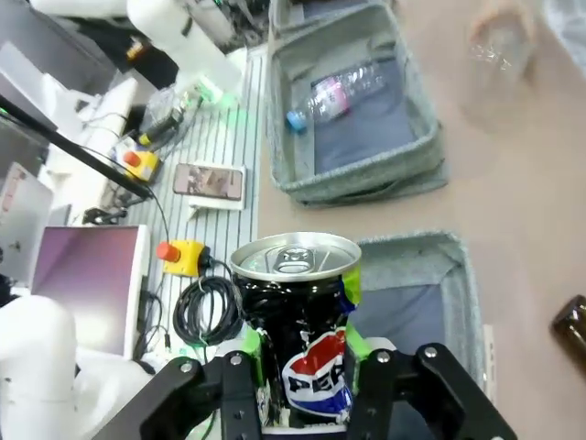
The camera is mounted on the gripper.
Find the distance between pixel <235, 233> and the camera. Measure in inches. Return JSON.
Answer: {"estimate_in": 27.3}
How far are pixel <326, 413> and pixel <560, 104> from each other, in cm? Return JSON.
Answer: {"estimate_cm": 53.2}
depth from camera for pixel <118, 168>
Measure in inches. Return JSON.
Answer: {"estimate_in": 33.5}
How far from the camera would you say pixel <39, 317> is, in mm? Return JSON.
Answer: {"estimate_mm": 313}
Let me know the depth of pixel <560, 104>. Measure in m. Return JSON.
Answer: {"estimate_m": 0.359}
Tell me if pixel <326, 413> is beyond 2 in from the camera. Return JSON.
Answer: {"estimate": true}
